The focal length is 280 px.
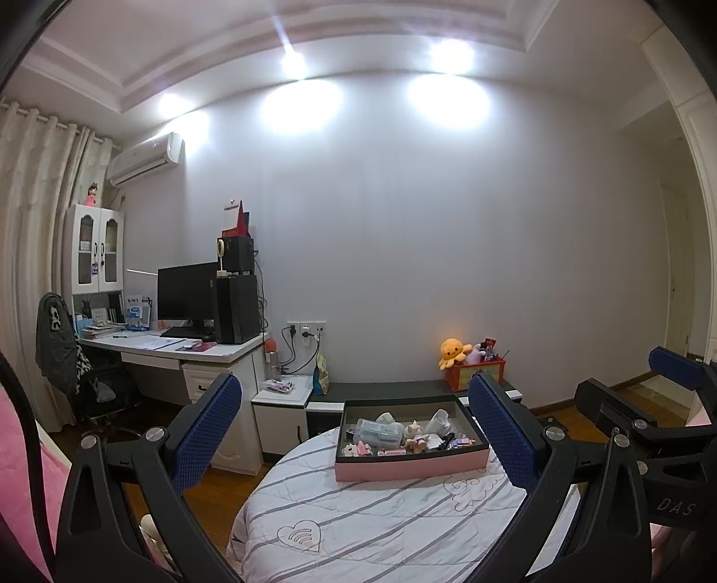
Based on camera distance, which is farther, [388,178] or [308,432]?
[388,178]

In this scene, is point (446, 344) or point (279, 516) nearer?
point (279, 516)

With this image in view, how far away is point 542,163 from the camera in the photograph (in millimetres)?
1459

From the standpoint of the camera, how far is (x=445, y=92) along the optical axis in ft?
4.88

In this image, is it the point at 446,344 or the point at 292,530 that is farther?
the point at 446,344

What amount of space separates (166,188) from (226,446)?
1873mm

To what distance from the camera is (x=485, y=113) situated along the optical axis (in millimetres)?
1475

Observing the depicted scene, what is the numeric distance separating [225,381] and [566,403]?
2335 mm

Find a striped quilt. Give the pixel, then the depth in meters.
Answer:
[359,516], 0.311 meters

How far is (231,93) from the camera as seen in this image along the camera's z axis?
1.55 m

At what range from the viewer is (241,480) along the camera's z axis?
3.739 feet

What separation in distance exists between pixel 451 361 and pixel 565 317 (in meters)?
0.97

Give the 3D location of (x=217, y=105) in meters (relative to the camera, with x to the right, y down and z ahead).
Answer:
(-1.069, -1.509, 1.611)

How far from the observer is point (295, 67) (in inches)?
55.24

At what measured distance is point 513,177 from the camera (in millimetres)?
1486

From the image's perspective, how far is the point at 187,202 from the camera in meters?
1.66

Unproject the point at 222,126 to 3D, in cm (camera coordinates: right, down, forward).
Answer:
(-96.3, -125.9, 161.7)

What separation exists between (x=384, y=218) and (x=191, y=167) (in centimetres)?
148.6
